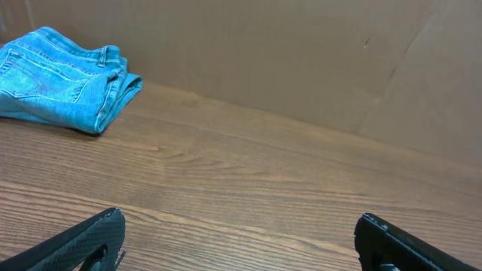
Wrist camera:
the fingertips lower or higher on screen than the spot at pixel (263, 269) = higher
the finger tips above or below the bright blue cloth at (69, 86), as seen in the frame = below
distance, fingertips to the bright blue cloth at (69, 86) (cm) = 41.6
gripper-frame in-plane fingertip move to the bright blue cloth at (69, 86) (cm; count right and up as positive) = (-27.6, -2.8)
